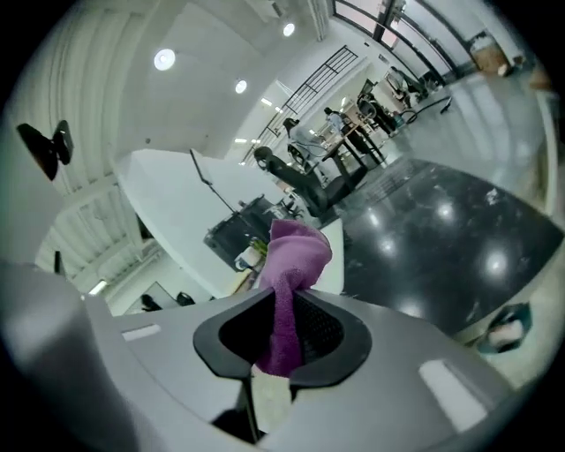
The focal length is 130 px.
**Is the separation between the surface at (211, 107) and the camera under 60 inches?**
no

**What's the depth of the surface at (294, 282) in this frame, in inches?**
3.9 inches

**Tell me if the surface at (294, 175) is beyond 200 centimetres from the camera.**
no

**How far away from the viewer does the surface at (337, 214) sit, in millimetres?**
472 millimetres

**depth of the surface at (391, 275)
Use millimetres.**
146 millimetres

